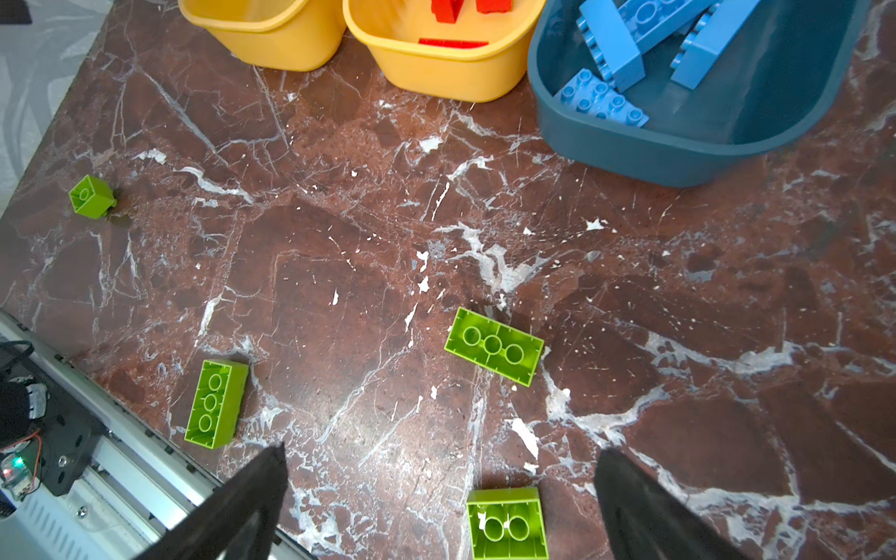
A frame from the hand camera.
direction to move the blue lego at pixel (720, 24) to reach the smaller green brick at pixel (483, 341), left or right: left
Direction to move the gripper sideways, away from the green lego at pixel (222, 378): right.
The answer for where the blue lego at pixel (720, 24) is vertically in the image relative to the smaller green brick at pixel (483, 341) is up.
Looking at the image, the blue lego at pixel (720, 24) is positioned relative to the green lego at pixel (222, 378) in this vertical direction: up.
